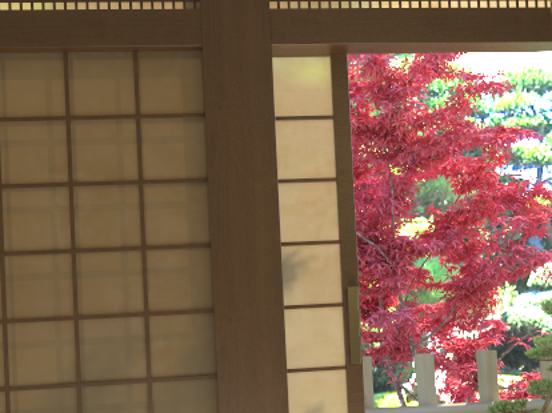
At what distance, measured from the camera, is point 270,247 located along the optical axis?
449cm

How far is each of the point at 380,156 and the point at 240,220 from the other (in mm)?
2977

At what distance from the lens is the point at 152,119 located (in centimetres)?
461

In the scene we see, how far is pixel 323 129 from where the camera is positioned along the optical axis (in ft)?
15.6

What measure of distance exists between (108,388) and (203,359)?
1.19 feet

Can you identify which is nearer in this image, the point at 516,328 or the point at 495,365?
the point at 495,365

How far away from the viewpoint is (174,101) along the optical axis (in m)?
4.62

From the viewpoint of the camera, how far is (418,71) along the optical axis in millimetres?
6913

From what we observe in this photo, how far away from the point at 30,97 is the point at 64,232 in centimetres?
52

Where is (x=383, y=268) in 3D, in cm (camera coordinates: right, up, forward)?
(68, -40, 752)

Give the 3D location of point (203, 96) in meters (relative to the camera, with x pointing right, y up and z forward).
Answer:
(-0.27, 0.42, 4.63)

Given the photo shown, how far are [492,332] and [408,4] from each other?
4381 millimetres

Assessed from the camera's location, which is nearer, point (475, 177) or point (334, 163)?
point (334, 163)

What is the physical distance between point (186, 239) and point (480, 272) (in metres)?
3.94

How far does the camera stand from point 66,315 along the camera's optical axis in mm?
4521

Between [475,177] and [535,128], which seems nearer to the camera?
[475,177]

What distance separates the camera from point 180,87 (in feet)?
15.2

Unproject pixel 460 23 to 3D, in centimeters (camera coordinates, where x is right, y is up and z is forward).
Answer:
(72, 72, 462)

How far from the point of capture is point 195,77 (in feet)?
15.2

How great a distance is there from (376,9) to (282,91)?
1.63ft

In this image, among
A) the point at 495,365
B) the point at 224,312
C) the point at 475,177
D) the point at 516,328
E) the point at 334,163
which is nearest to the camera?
the point at 224,312

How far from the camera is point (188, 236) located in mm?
4573

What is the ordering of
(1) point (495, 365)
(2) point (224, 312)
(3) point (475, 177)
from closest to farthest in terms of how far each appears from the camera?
(2) point (224, 312) → (1) point (495, 365) → (3) point (475, 177)
